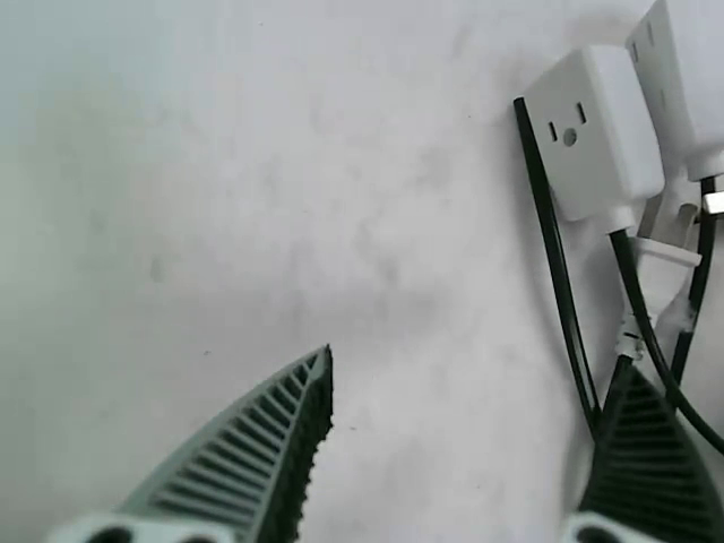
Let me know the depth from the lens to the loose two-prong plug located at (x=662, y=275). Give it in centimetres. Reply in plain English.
14.9 cm.

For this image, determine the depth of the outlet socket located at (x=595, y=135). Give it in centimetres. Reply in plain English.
Close to 14.1 cm.

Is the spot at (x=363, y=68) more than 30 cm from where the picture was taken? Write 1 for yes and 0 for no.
0

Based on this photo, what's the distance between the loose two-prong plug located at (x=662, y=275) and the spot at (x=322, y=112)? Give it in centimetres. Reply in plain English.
Best guess: 11.3 cm.

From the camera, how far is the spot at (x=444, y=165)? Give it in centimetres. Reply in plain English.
16.3 cm or so.

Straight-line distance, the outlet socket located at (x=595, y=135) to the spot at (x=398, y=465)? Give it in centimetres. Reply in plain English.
Straight line: 11.1 cm.

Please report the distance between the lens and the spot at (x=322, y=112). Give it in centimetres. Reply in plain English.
It's 16.6 cm away.

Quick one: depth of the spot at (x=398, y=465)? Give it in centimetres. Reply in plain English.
The depth is 15.8 cm.

